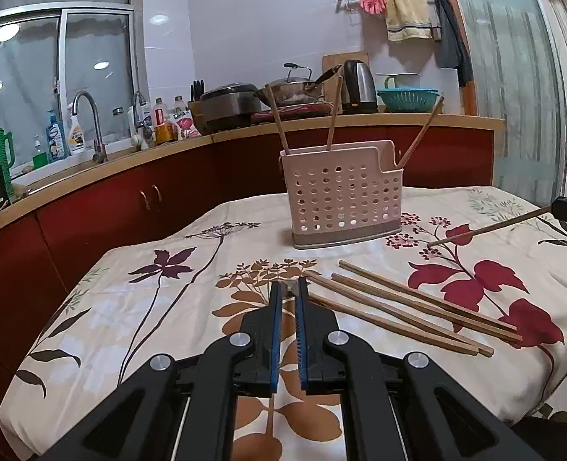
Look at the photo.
the pink perforated utensil holder at x=344, y=194 range from camera - 365mm
the red-fronted kitchen counter at x=126, y=202 camera range - 709mm
the floral cloth at x=151, y=303 camera range - 312mm
sensor-to-point at x=420, y=151 distance - 718mm
distance from camera to the point at x=345, y=97 - 894mm
depth to the point at x=160, y=191 - 832mm
